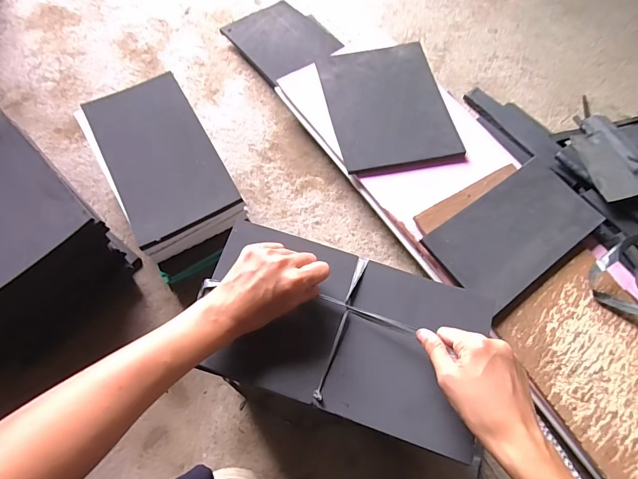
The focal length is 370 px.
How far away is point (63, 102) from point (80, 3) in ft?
1.162

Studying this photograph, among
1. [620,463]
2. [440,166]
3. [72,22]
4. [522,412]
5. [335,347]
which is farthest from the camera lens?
[72,22]

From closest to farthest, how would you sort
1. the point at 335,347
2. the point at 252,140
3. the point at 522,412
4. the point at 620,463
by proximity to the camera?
the point at 522,412 < the point at 335,347 < the point at 620,463 < the point at 252,140

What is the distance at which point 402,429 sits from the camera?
349 millimetres

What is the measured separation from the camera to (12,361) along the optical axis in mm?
520

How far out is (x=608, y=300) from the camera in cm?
57.8

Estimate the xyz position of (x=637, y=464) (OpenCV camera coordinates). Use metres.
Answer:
(0.415, 0.293, 0.488)

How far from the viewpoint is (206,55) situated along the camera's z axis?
888 mm

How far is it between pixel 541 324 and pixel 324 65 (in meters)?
0.617

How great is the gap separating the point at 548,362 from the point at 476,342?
318 mm

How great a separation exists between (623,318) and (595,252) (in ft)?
0.362

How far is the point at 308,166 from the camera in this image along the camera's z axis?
0.754 meters

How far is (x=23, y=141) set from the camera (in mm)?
589

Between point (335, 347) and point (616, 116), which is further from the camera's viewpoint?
point (616, 116)

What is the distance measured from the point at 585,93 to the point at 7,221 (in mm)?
1119

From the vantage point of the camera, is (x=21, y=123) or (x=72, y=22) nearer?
(x=21, y=123)

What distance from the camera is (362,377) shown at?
0.364 metres

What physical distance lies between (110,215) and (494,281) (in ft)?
2.230

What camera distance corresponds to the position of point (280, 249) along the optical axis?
1.232 feet

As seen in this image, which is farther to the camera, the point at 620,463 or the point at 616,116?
the point at 616,116

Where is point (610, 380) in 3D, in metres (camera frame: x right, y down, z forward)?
(0.415, 0.201, 0.532)

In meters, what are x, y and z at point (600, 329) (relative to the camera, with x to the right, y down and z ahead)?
(0.423, 0.135, 0.562)

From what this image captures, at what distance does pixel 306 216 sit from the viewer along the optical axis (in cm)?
70.8
